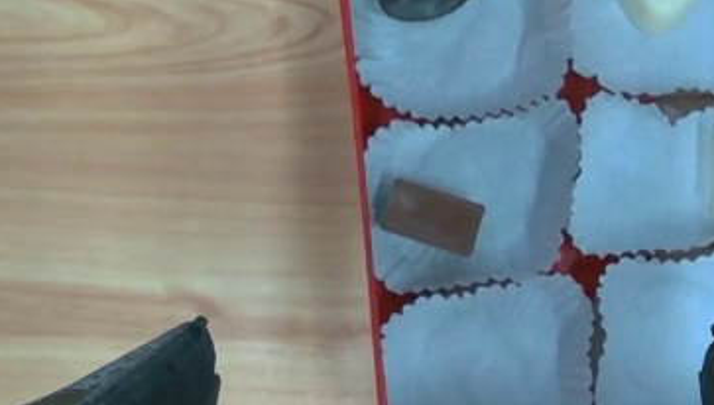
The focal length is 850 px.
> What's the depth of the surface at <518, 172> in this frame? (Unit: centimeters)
Around 32.1 cm
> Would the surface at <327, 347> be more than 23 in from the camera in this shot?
No
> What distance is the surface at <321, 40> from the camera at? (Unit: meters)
Around 0.345 m
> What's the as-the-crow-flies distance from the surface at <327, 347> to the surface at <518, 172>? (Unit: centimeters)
Around 10.2 cm
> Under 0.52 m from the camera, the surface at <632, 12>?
Yes
